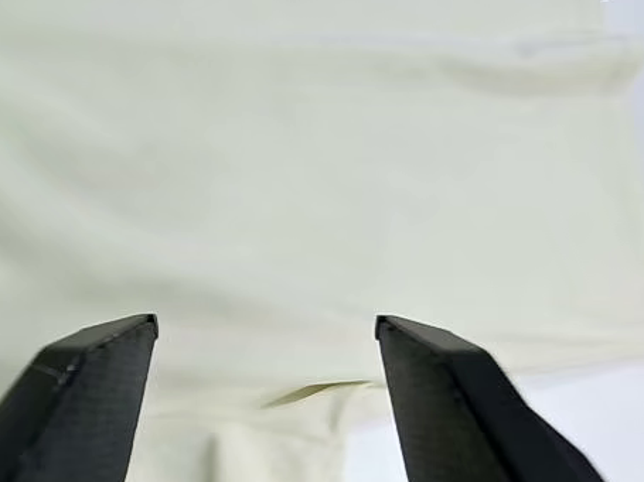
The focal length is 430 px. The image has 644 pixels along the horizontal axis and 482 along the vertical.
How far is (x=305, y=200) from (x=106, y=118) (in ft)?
0.287

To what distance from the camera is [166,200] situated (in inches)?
6.67

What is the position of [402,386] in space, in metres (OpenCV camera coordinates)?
(0.017, 0.030, 0.087)

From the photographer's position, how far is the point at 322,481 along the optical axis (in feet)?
0.523

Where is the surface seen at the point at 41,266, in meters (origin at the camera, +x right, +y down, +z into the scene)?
(-0.097, 0.008, 0.140)

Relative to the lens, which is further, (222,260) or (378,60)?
(378,60)

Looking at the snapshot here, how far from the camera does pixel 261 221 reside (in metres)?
0.186

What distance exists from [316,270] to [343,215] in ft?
0.103

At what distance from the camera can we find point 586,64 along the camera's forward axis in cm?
32.2

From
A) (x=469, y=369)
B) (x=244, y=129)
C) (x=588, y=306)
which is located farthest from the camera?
(x=588, y=306)

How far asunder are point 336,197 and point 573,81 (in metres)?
0.201

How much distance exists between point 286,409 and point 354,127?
139 mm

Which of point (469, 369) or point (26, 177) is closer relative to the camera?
point (469, 369)

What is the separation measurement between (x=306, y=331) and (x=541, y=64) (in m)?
0.237

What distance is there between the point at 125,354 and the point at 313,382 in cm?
10.6

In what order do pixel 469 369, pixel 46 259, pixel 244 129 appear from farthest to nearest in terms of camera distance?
pixel 244 129 → pixel 46 259 → pixel 469 369

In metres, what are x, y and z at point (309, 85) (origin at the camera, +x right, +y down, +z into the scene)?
(-0.007, -0.074, 0.219)

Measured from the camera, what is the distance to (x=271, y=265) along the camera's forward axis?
181mm

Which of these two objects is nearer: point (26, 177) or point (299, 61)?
point (26, 177)

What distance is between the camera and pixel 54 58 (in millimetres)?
164

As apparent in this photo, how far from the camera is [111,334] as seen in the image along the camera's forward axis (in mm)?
74

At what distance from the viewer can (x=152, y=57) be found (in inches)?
7.27

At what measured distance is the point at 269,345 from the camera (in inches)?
6.65
